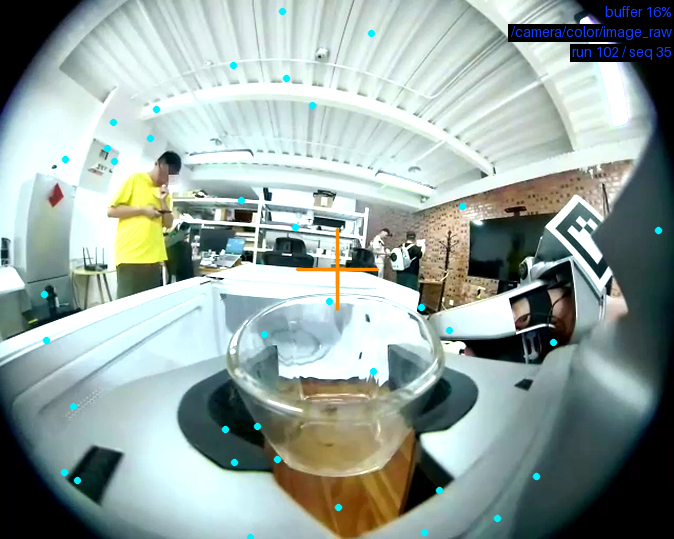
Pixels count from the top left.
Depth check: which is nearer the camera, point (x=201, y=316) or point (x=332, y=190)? point (x=201, y=316)
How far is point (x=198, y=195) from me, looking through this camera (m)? 2.32 m
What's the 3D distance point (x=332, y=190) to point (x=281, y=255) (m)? 2.54 m
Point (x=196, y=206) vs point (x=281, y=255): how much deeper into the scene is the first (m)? 1.13 m
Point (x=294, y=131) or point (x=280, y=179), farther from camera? point (x=280, y=179)
